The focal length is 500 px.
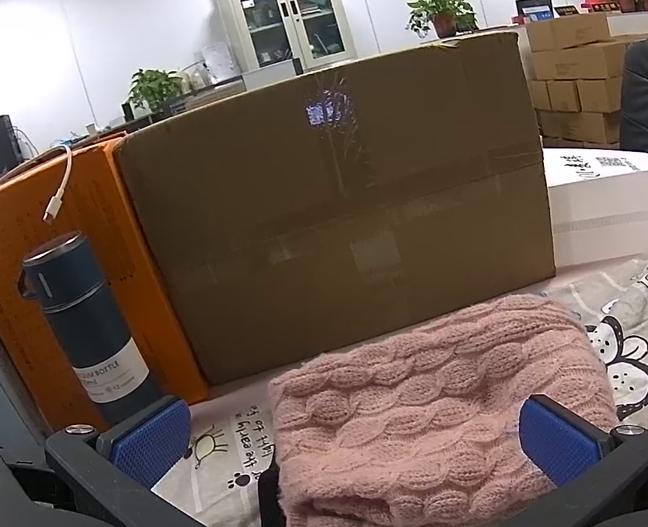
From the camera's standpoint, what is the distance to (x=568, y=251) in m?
0.556

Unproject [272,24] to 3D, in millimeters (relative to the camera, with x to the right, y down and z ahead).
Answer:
(-387, -1729, 3425)

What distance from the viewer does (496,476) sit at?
245 millimetres

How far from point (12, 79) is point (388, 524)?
13.812 feet

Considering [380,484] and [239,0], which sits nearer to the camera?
[380,484]

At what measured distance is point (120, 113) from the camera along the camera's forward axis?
3593 millimetres

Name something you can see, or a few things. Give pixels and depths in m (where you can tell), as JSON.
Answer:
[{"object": "folded pink cable-knit sweater", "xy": [438, 410]}, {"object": "white bag", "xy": [636, 202], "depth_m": 0.524}]

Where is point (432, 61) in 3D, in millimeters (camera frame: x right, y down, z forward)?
(103, -197, 463)

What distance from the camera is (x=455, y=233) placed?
20.44 inches

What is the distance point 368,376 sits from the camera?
317mm

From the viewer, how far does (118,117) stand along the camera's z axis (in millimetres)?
3595

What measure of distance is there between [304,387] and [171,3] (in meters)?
4.008

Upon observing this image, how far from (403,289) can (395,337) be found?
0.209m

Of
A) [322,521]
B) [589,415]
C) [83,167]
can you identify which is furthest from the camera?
[83,167]

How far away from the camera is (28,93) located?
3.338 m

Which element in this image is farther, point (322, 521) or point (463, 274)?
point (463, 274)

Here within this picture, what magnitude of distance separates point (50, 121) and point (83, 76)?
0.427m

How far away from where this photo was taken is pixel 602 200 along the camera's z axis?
0.537 metres
